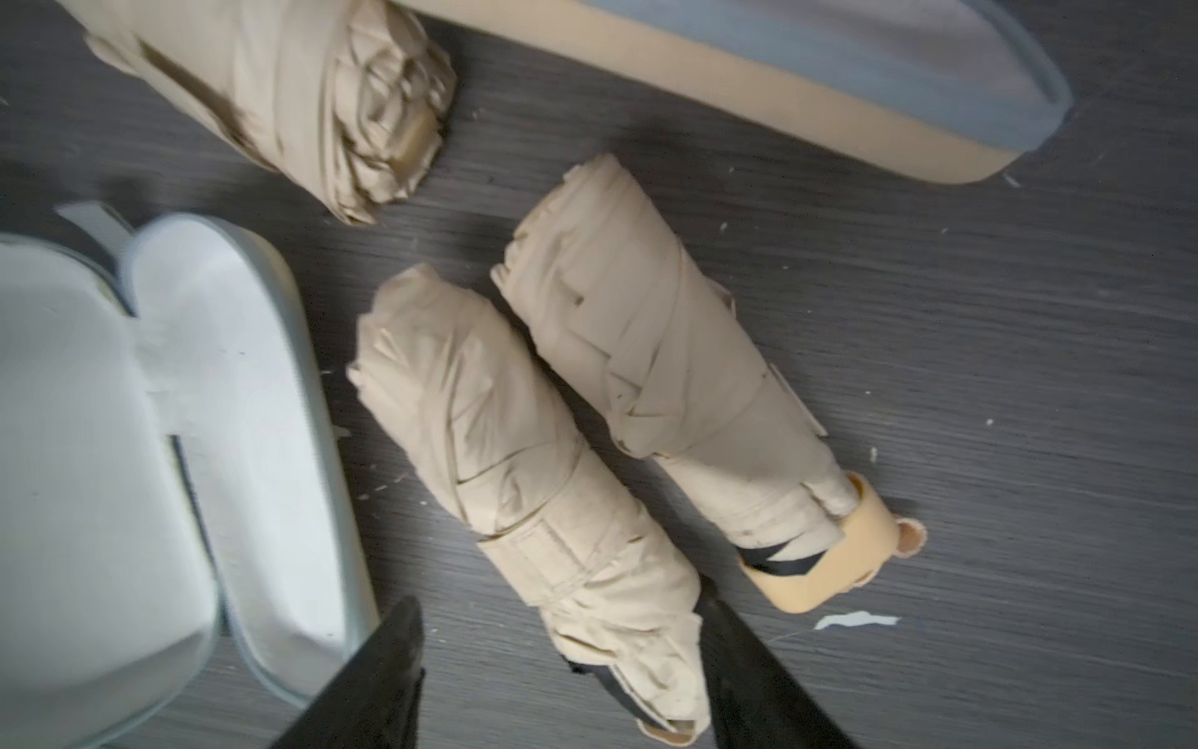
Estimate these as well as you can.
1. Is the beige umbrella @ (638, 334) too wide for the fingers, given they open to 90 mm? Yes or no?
No
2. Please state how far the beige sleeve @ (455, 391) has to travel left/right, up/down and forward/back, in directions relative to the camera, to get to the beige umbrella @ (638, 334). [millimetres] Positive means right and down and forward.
53, -15, -4
